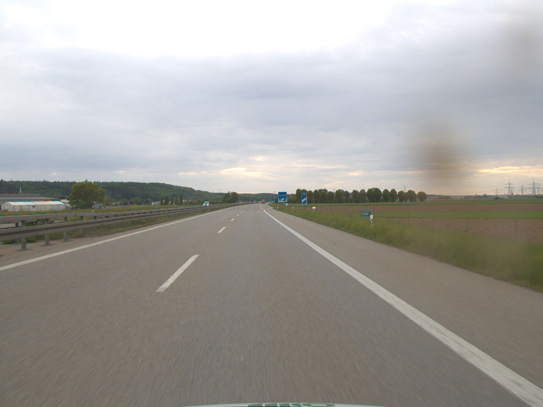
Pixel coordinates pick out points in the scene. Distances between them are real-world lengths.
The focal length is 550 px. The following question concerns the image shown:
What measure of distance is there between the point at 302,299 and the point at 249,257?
640 cm

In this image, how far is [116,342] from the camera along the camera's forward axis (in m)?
5.84

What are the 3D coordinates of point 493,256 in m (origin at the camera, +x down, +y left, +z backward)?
(1.21, -5.28, -13.11)

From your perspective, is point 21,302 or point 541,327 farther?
point 21,302

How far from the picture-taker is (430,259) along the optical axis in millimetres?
15091

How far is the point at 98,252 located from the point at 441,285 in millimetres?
9853

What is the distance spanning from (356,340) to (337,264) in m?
7.44

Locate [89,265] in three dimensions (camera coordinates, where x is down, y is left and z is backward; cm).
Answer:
(136, 419, -1255)

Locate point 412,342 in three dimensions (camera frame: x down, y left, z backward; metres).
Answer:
(1.46, -1.55, -6.06)

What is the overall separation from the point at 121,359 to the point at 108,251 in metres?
11.3

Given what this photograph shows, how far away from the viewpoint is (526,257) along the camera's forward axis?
1170cm

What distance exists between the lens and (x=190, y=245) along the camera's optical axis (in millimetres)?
18397

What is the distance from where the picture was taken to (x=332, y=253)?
16359 mm

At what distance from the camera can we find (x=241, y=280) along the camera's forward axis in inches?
412

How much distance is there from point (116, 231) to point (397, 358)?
21728 millimetres

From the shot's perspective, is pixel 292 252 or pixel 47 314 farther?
pixel 292 252

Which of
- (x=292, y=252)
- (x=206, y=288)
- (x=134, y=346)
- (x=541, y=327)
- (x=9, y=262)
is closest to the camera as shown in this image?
(x=134, y=346)

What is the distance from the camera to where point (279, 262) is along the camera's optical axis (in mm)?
13908

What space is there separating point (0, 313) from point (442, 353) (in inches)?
220

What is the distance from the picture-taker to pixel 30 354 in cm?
531

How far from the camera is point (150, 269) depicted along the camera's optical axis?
1197cm

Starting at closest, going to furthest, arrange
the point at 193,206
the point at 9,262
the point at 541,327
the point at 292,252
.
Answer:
the point at 541,327
the point at 9,262
the point at 292,252
the point at 193,206

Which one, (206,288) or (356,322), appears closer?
(356,322)
